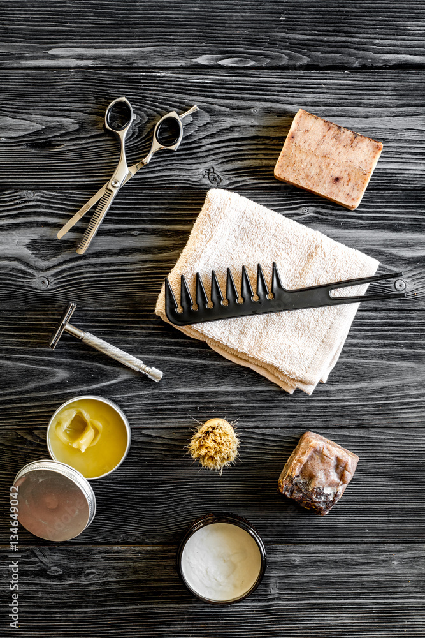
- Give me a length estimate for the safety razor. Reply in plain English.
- In real life, the safety razor is about 9.9 cm long.
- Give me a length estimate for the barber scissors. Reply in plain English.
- In real life, the barber scissors are about 16.1 cm long.
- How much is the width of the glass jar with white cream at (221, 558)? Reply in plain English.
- The estimated width of the glass jar with white cream at (221, 558) is 7.7 cm.
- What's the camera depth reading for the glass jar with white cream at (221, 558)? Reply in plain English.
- The depth of the glass jar with white cream at (221, 558) is 44.7 cm.
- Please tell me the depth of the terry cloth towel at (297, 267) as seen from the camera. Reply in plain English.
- From the look of it, the terry cloth towel at (297, 267) is 44.6 cm from the camera.
